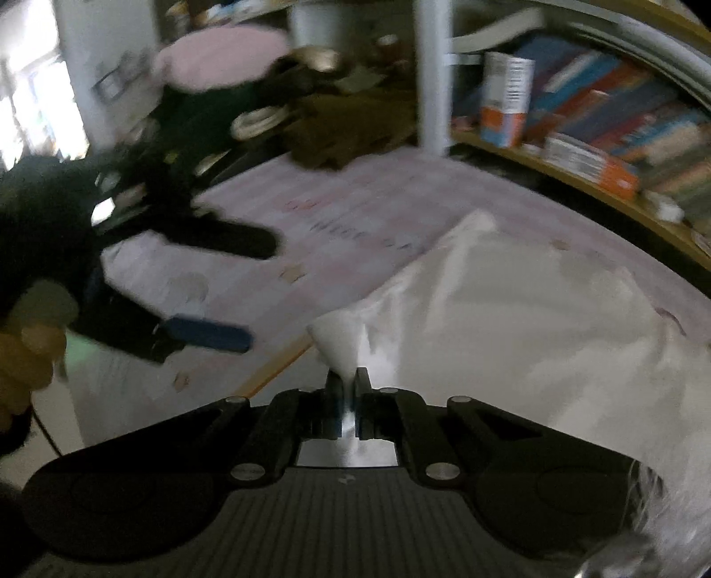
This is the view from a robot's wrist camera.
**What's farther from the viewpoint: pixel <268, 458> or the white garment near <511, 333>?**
The white garment near <511, 333>

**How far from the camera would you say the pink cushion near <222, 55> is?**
51.2 cm

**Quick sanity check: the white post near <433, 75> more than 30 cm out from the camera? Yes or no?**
Yes

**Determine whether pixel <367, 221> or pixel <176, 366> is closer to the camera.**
Pixel <176, 366>

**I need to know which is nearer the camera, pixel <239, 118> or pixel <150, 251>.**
Pixel <150, 251>

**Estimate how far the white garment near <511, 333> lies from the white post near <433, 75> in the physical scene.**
41.1 cm

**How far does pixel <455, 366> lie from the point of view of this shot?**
21.7 cm

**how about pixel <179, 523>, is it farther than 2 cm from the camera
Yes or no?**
Yes

